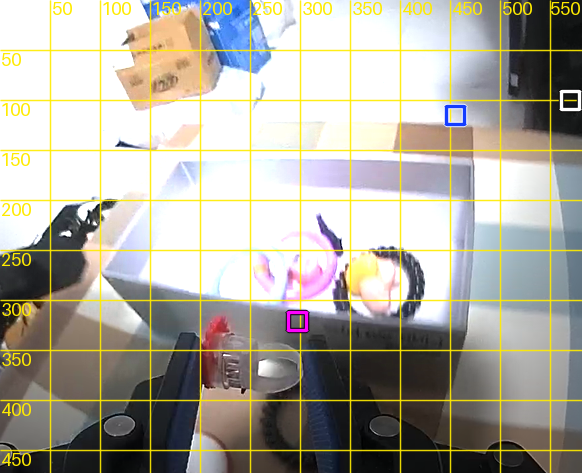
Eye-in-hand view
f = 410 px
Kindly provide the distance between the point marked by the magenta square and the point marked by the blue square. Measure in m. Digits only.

0.995

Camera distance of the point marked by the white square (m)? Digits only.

0.385

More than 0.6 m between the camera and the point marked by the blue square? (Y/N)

Y.

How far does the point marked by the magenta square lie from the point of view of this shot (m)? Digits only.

0.168

